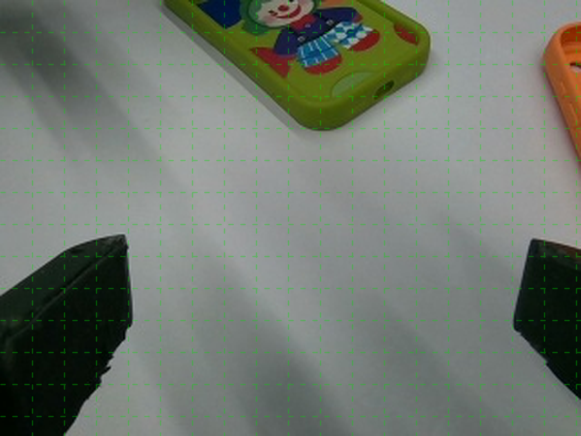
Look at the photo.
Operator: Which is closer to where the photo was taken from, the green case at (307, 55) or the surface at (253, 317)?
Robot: The surface at (253, 317)
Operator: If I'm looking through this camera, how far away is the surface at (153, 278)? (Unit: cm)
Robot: 14.4 cm
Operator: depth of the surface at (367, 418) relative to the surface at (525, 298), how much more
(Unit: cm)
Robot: 3.1 cm
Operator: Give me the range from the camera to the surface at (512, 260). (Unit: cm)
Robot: 13.7 cm
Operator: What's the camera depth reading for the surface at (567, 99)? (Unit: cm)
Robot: 16.4 cm
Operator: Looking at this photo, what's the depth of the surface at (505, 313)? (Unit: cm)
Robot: 12.8 cm
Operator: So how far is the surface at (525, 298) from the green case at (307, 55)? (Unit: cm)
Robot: 14.1 cm
